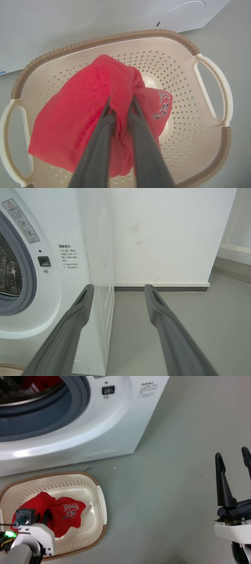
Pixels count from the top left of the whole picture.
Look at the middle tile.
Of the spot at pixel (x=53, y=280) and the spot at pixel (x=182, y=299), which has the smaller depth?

The spot at pixel (x=53, y=280).

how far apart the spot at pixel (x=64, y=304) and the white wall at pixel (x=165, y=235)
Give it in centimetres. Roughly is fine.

About 73 cm.

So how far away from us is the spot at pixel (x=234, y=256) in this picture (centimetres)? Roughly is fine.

About 132 cm.

